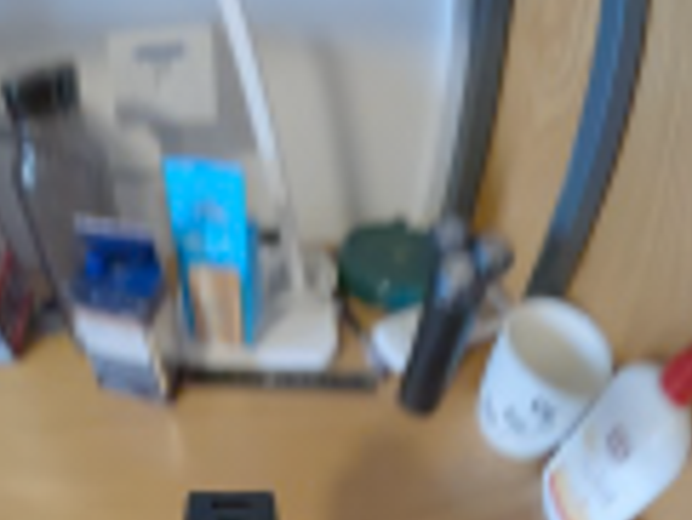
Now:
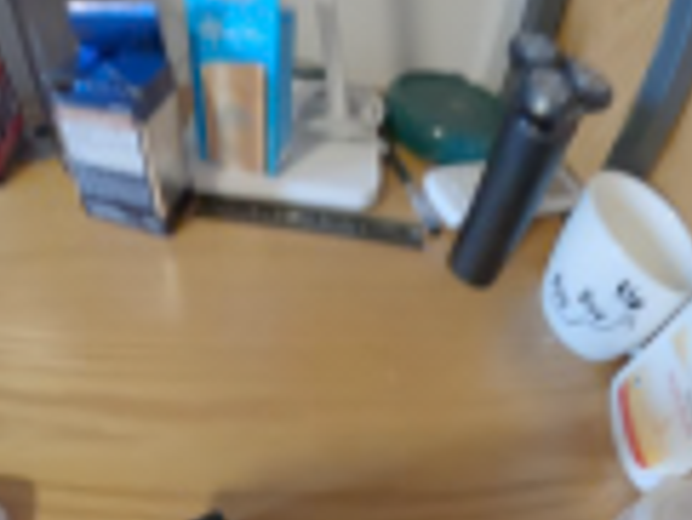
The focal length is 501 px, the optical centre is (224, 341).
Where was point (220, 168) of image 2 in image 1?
[206, 343]
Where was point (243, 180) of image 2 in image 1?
[225, 352]
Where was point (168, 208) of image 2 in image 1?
[168, 383]
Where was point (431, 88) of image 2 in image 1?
[377, 242]
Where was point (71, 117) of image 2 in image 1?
[87, 317]
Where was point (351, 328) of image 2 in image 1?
[322, 467]
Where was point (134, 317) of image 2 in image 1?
[151, 474]
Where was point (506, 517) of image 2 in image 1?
out of view
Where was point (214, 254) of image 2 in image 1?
[209, 417]
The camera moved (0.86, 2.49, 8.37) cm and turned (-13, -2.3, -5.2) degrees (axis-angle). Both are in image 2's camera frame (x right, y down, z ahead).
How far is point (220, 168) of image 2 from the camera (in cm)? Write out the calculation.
Same point in image 1: (206, 343)
Lens distortion: too large to triangulate
Estimated depth ≈ 32.5 cm
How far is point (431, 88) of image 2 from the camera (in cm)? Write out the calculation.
Same point in image 1: (377, 242)
Lens distortion: too large to triangulate
Estimated depth ≈ 35.7 cm
